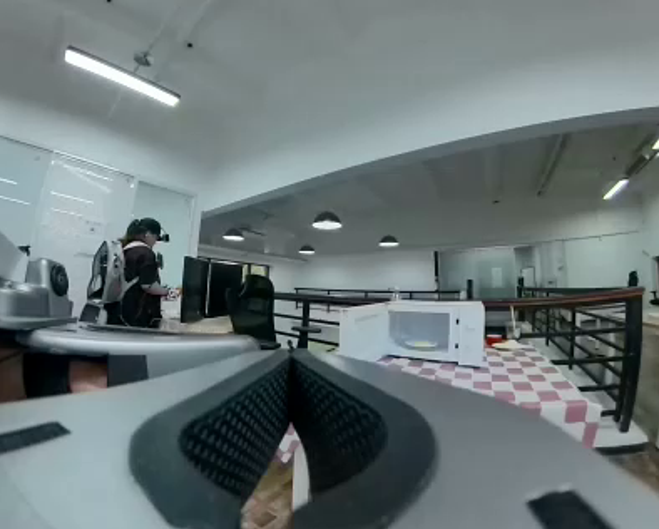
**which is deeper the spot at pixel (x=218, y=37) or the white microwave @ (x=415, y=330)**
The spot at pixel (x=218, y=37)

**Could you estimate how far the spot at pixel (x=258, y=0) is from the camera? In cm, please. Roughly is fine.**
~166cm

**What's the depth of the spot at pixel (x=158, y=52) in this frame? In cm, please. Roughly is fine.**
~197cm

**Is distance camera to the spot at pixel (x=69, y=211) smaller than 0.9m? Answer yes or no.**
No

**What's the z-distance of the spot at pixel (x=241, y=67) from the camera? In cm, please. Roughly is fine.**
~250cm

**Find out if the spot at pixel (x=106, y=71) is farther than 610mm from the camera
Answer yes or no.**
Yes

